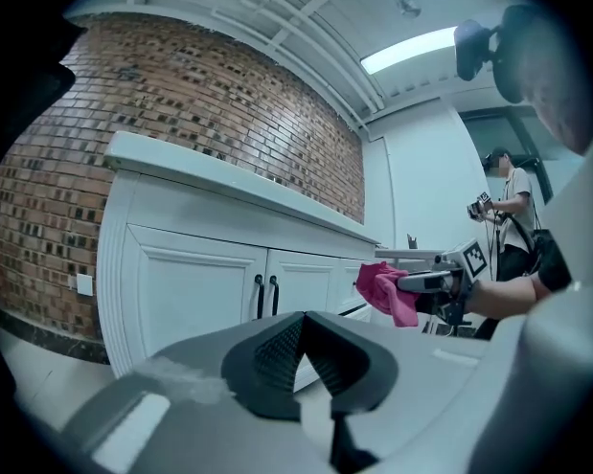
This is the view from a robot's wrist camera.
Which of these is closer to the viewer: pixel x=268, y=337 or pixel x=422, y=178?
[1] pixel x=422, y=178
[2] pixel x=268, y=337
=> [2]
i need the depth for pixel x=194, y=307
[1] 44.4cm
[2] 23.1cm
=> [2]
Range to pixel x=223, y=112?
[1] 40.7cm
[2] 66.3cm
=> [2]
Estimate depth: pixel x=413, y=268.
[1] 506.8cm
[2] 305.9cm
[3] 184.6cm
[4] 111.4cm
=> [4]
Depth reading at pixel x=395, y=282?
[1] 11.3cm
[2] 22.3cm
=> [2]
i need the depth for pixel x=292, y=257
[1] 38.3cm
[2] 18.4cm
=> [1]
